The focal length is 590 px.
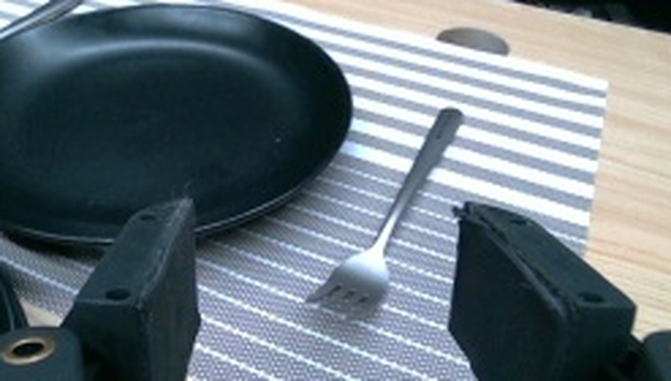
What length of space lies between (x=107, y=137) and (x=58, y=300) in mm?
101

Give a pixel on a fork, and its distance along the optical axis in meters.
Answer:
(389, 221), 0.273 meters

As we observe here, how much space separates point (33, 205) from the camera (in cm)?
25.1

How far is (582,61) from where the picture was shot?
16.54 inches

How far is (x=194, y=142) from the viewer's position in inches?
11.87

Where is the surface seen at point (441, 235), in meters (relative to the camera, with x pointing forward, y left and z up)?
(0.278, -0.048, -0.021)

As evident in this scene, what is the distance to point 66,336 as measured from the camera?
0.069 metres

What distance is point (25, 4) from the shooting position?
0.425 meters

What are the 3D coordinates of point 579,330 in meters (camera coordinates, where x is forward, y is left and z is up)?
(0.074, -0.030, -0.017)

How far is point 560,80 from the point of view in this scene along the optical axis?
39.5 centimetres

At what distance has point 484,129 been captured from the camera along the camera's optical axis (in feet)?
1.136

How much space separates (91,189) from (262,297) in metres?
0.099

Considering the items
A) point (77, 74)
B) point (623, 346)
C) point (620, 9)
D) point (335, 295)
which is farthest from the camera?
point (620, 9)

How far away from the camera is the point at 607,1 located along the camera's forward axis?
1.967 meters

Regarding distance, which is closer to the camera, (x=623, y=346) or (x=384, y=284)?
(x=623, y=346)

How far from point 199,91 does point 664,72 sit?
0.306 m

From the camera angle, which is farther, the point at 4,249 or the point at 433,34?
the point at 433,34

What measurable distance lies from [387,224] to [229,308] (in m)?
0.082
